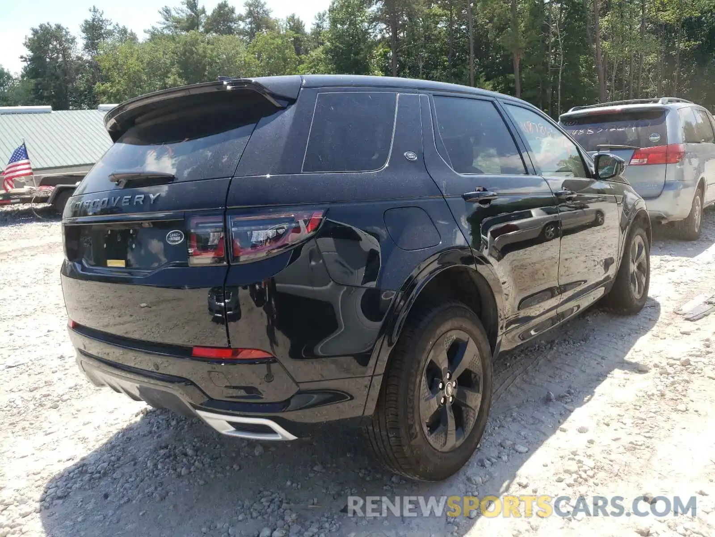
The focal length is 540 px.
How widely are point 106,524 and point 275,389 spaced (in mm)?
1116

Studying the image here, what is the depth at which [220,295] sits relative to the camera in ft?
6.41

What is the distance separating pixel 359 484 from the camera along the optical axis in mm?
2619

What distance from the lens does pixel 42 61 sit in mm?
65875

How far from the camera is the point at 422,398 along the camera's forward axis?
2369 millimetres

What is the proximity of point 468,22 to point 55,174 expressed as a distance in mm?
35721

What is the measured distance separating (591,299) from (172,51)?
59.7 metres

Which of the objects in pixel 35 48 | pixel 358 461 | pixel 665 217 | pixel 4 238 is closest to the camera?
pixel 358 461

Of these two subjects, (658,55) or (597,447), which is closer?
(597,447)

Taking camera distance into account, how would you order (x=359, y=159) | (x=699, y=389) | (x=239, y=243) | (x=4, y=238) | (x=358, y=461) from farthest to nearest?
(x=4, y=238)
(x=699, y=389)
(x=358, y=461)
(x=359, y=159)
(x=239, y=243)

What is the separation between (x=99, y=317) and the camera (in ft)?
7.85

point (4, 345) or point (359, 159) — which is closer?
point (359, 159)

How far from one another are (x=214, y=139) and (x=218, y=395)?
1028 millimetres

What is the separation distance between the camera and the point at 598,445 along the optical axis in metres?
2.86

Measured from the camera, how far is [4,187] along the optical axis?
13.0 meters

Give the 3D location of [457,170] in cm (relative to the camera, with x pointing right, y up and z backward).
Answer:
(51, 50, -273)

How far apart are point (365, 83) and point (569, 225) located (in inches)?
69.8

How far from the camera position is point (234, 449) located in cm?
293

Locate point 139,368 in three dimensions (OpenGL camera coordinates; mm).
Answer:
(-902, -411, -2229)

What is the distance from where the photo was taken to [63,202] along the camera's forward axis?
1291 centimetres

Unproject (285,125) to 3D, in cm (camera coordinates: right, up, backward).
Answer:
(-29, 58, -217)

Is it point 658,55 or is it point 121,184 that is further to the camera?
point 658,55

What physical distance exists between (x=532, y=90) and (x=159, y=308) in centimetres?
4099
